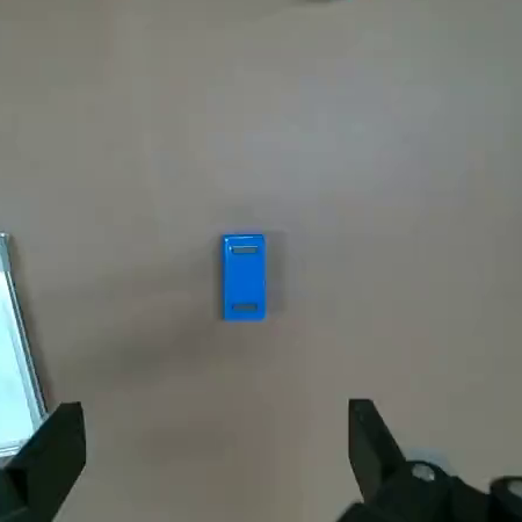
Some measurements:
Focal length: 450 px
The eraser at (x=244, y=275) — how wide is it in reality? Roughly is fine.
I'd estimate 5 cm.
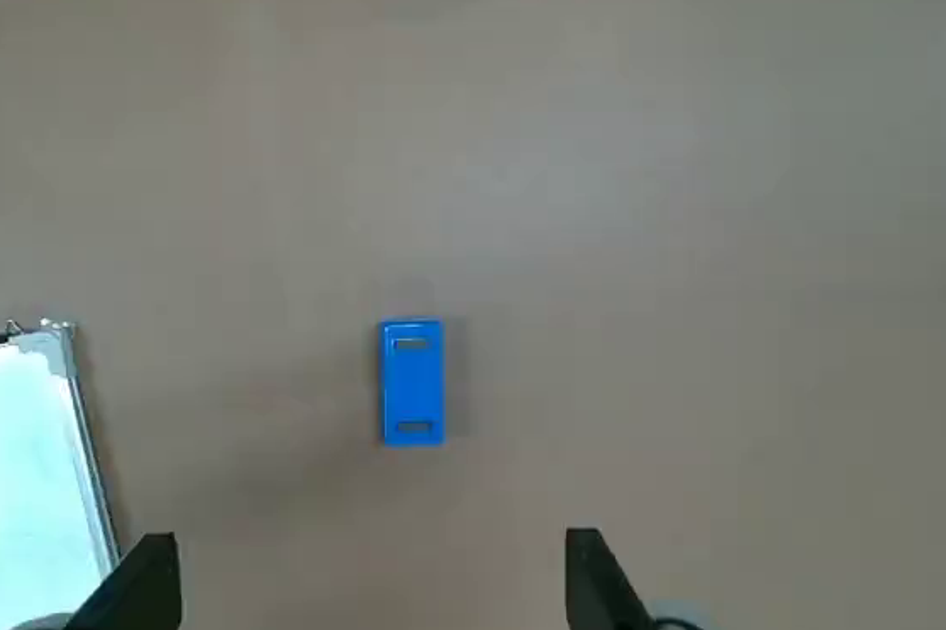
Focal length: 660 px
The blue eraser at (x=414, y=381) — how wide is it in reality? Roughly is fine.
I'd estimate 5 cm.
